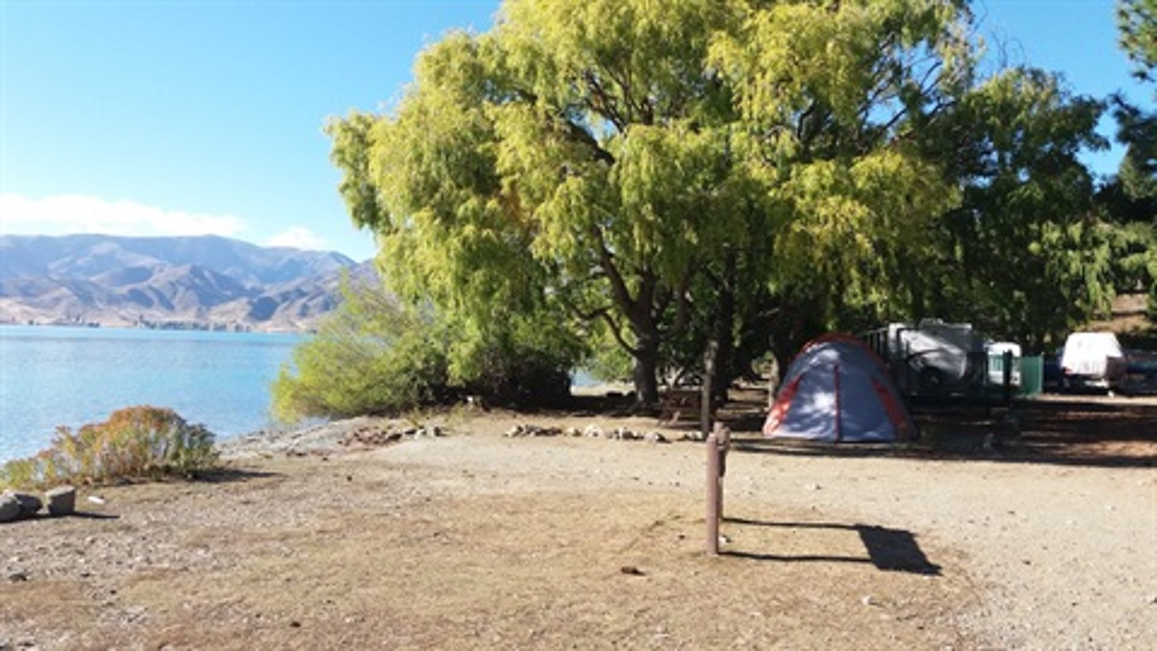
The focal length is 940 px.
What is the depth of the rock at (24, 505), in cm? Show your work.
Opposite edges: (0, 506), (43, 506)
Physical size ~ 38.4 cm
Apparent size = 43 - 0 = 43 px
Distance from the camera = focal length * physical size / apparent size = 940 * 38.4 / 43 = 839.4 cm
